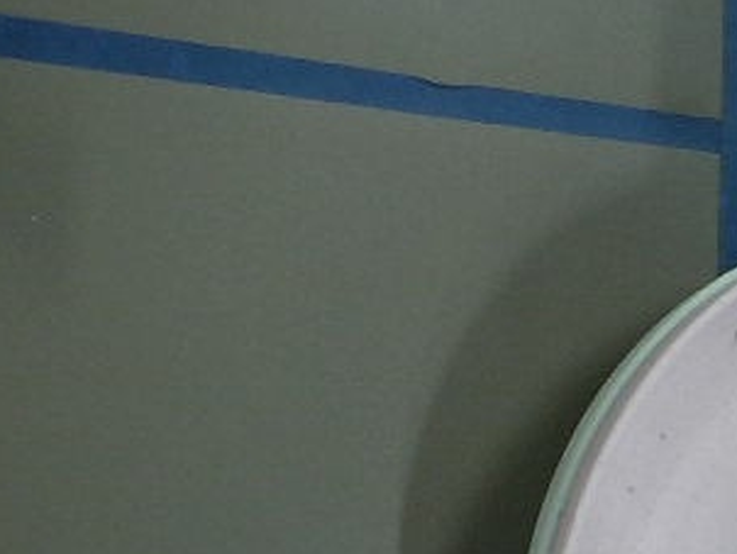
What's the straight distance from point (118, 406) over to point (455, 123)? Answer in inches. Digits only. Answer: 4.4
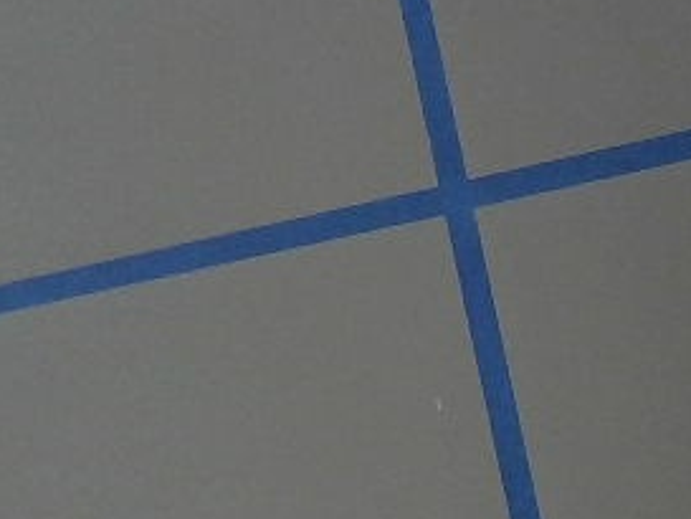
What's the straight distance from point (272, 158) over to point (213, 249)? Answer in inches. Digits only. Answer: 1.4
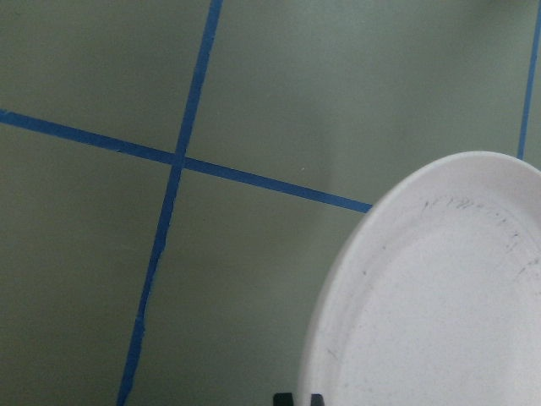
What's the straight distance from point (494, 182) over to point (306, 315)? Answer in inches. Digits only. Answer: 8.7
